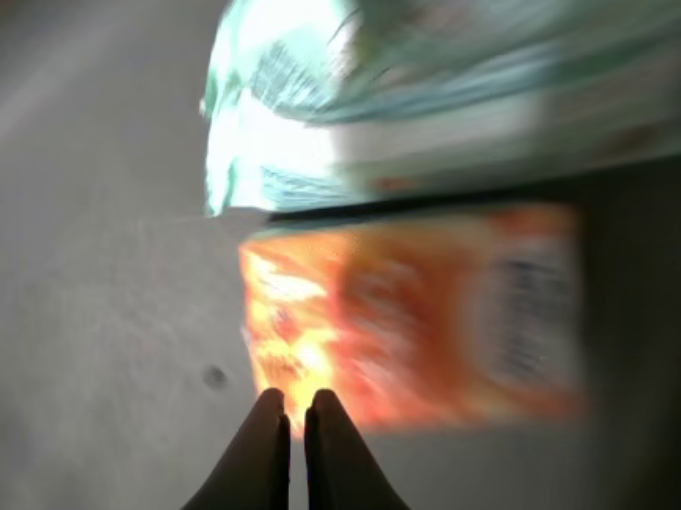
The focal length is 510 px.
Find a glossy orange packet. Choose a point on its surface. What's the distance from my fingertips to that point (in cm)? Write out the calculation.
Where the fingertips would meet: pixel (288, 418), depth ≈ 9.5 cm
Glossy orange packet: pixel (411, 309), depth ≈ 11.5 cm
Ahead = object depth - fingertip depth = 11.5 - 9.5 = 2.0 cm
Right of the fingertips ≈ 2.8 cm
Down from the fingertips ≈ -1.8 cm
Straight-line distance = √(ahead² + right² + down²) = √(2.0² + 2.8² + (-1.8)²) = 3.9 cm
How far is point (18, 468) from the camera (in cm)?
16.5
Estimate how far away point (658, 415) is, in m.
0.136
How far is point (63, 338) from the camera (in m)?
0.156
